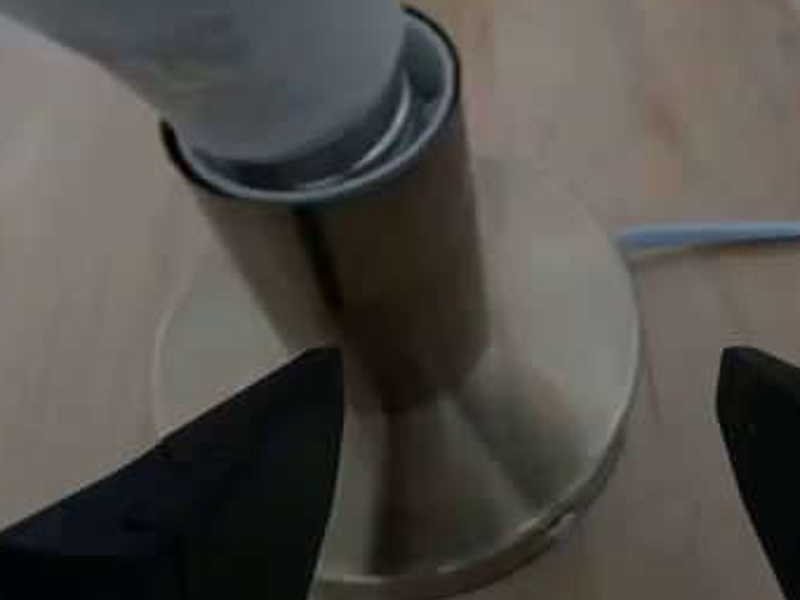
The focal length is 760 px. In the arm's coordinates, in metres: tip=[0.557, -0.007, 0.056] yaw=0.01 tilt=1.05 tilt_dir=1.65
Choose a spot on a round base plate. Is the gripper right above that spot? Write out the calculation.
Round base plate: at (474, 471)
Going straight down, the gripper lands at: (541, 486)
Gap right in the picture ≈ -0.012 m
Gap up in the picture ≈ 0.003 m
Picture right, in the arm's axes = (cos(yaw), sin(yaw)) = (cos(0.01), sin(0.01)) = (1.000, 0.010)
Picture up, in the arm's axes = (-sin(yaw), cos(yaw)) = (-0.010, 1.000)
Move = gap right × picture right + gap up × picture up = -0.012 × (1.000, 0.010) + 0.003 × (-0.010, 1.000) = (-0.012, 0.003) m
Target = tip + move = (0.557, -0.007) + (-0.012, 0.003) = (0.545, -0.004) m
Distance to move = √((-0.012)² + 0.003²) = 0.012 m
Lined up (within 0.02 m)? 0.012 < 0.02, so yes
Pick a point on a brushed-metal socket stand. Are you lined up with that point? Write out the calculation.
Brushed-metal socket stand: at (516, 370)
Going straight down, the gripper lands at: (541, 486)
Gap right in the picture ≈ -0.003 m
Gap up in the picture ≈ 0.023 m
Picture right, in the arm's axes = (cos(yaw), sin(yaw)) = (cos(0.01), sin(0.01)) = (1.000, 0.010)
Picture up, in the arm's axes = (-sin(yaw), cos(yaw)) = (-0.010, 1.000)
Move = gap right × picture right + gap up × picture up = -0.003 × (1.000, 0.010) + 0.023 × (-0.010, 1.000) = (-0.003, 0.023) m
Target = tip + move = (0.557, -0.007) + (-0.003, 0.023) = (0.554, 0.016) m
Distance to move = √((-0.003)² + 0.023²) = 0.023 m
Lined up (within 0.02 m)? 0.023 ≥ 0.02, so no
